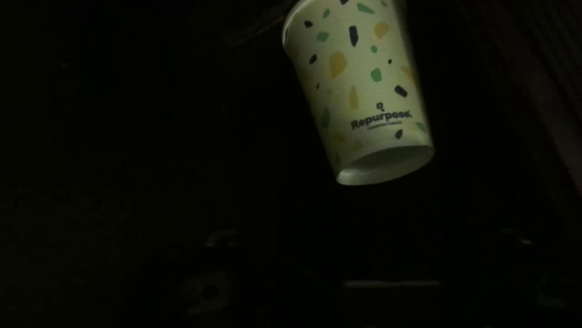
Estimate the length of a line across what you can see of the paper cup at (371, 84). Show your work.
True size ≈ 6.7 cm
Endpoints: (307, 98), (415, 76)
Apparent size = √((415 - 307)² + (98 - 76)²) = 110 px
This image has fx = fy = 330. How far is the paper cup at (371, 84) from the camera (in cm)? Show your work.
Distance = focal length × true size / apparent size = 330 × 6.7 / 110 = 20.1 cm
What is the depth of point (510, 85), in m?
0.151
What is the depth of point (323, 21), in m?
0.210
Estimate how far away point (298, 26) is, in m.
0.223
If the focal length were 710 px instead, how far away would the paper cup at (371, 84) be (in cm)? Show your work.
Distance = focal length × true size / apparent size = 710 × 6.7 / 110 = 43.2 cm
